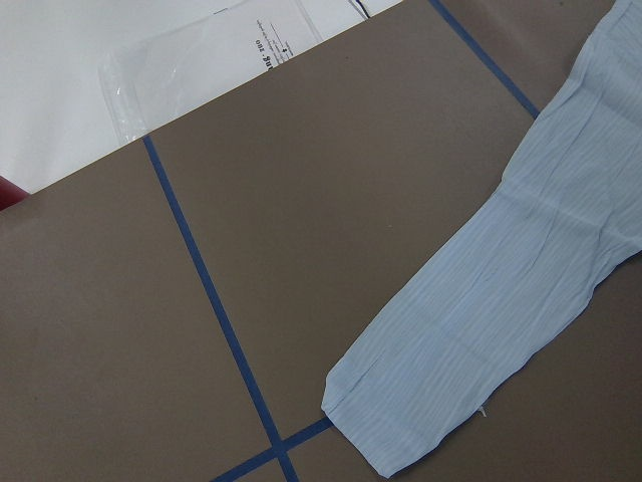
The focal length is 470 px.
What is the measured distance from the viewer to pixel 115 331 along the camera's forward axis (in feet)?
1.610

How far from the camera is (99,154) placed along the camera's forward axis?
70.7 cm

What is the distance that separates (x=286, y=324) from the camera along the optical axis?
1.534 ft

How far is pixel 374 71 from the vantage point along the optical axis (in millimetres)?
562

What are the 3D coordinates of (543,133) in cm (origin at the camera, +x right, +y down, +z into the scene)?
(23.8, -11.9, 50.1)

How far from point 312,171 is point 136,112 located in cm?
36.1

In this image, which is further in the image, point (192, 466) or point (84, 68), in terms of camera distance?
point (84, 68)

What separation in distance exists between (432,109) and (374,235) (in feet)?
0.546

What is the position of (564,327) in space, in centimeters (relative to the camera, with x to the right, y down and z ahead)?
(22.3, 7.7, 42.8)

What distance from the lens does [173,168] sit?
55.5 centimetres

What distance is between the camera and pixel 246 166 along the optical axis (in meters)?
0.541

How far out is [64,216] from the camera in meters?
0.552

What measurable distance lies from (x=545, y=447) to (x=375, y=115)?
37.4cm

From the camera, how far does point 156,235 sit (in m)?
0.525

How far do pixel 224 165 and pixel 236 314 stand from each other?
0.590 feet

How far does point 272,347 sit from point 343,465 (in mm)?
125

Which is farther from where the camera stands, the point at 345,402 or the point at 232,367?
the point at 232,367

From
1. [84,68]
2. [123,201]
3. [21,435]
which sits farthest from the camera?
[84,68]

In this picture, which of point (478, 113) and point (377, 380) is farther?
point (478, 113)

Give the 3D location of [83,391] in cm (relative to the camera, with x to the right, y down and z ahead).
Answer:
(-24.1, 15.0, 47.3)

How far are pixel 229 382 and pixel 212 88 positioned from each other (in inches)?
18.25

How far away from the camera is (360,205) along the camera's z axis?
503 millimetres

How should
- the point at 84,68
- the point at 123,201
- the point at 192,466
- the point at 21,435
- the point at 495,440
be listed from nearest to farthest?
the point at 495,440 < the point at 192,466 < the point at 21,435 < the point at 123,201 < the point at 84,68
